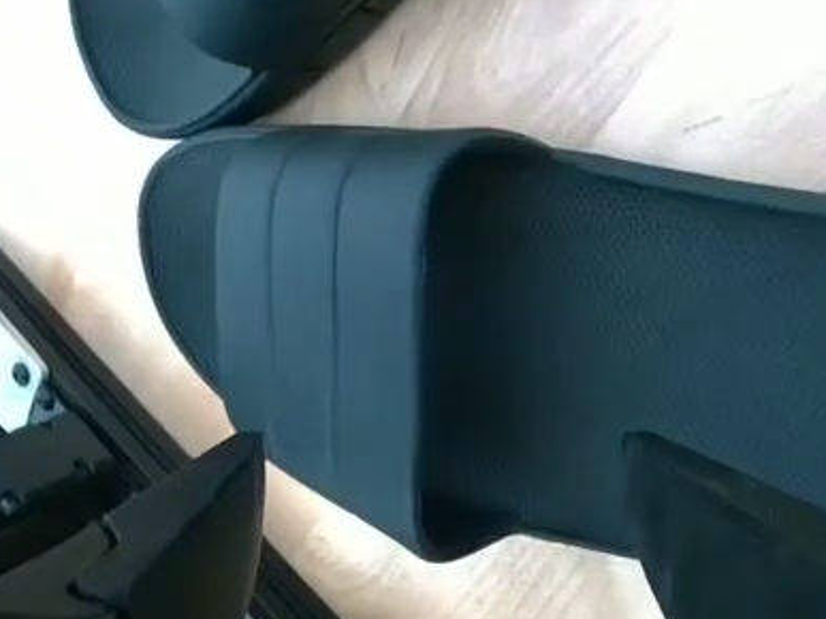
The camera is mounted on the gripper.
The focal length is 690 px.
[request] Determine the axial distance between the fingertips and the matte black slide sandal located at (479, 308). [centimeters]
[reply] Approximately 4.8 centimeters.
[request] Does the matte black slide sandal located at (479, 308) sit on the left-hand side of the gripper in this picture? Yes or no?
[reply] No
